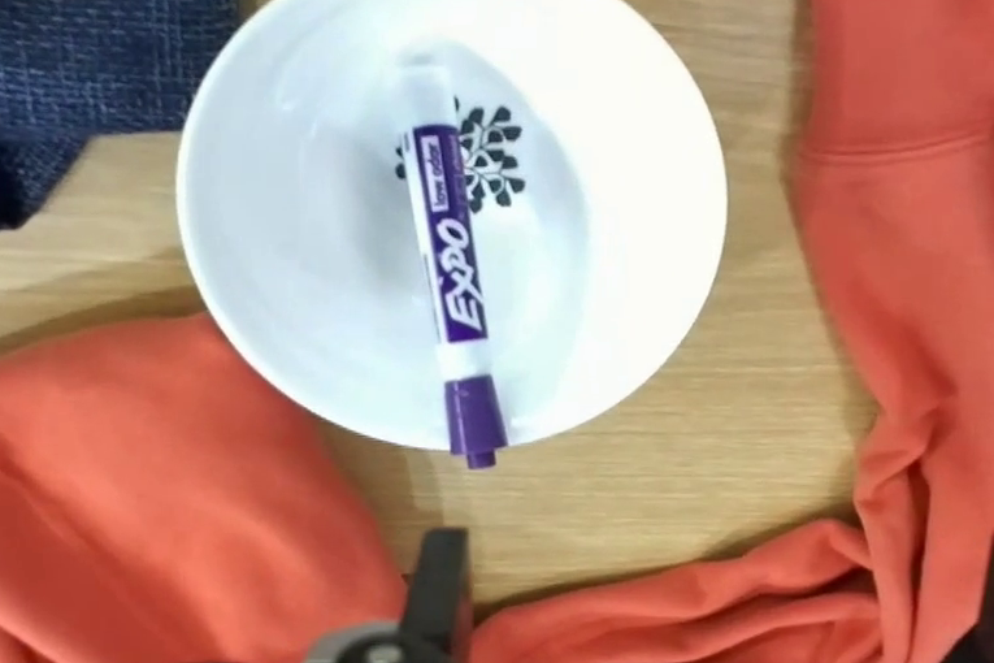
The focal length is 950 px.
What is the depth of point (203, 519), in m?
0.344
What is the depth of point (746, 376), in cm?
38.1
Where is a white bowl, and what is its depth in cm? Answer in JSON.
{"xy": [277, 299], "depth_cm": 29.6}
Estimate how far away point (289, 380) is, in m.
0.295
